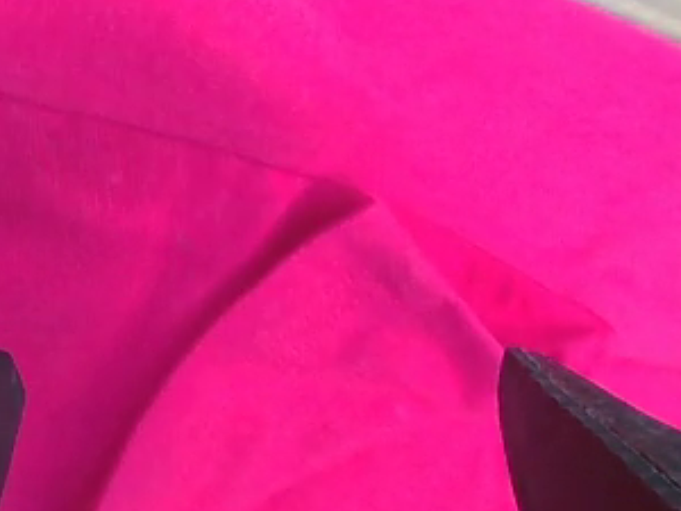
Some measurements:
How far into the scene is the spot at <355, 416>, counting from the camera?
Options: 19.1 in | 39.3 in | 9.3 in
9.3 in
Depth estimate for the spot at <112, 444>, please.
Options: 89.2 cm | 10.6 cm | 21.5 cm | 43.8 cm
21.5 cm
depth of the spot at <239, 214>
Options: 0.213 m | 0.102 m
0.213 m
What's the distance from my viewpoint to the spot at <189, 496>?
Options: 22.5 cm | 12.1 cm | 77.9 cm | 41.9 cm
22.5 cm
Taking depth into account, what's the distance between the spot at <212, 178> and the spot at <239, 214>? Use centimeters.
1.1 cm
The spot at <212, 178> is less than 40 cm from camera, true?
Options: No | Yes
Yes
